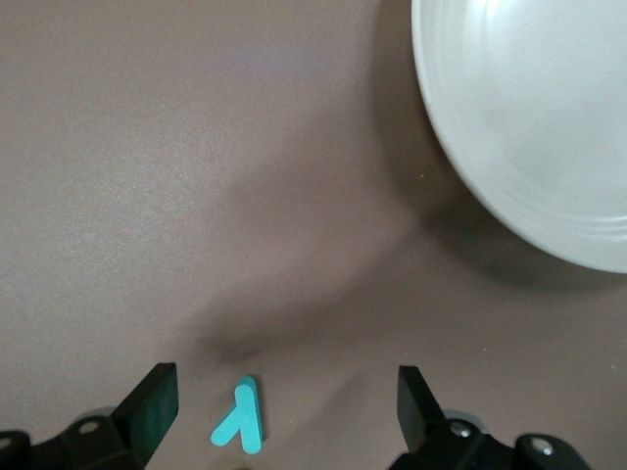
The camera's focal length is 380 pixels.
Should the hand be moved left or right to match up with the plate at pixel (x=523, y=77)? Right
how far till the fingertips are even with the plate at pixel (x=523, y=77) 11 mm
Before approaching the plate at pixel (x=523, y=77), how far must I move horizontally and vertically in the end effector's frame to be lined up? 100 mm right and 127 mm up
